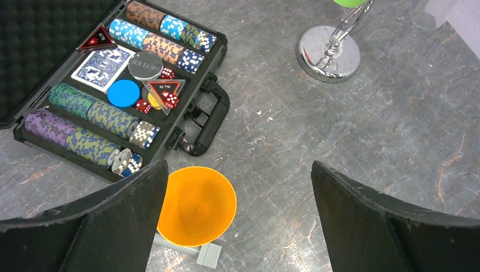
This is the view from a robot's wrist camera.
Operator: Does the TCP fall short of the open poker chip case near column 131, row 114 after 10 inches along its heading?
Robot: No.
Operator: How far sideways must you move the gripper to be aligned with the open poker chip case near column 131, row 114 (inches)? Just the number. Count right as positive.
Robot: -6.9
